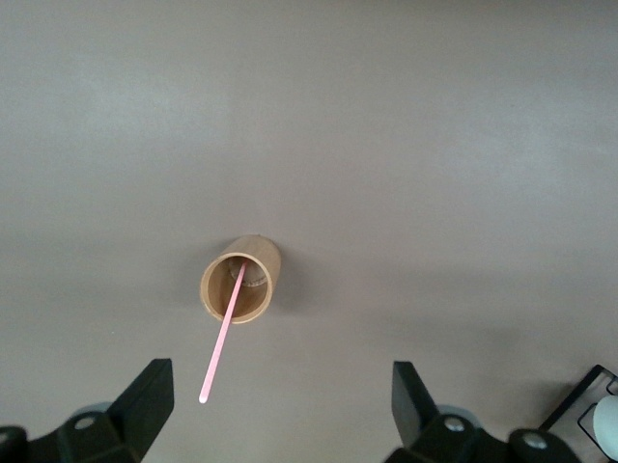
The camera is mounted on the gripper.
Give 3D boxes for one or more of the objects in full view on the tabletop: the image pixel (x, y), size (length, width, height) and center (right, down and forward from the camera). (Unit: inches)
- wooden cup: [262, 273], [3.3, 3.3, 4.7], [-3.1, 2.0, 18.6] in

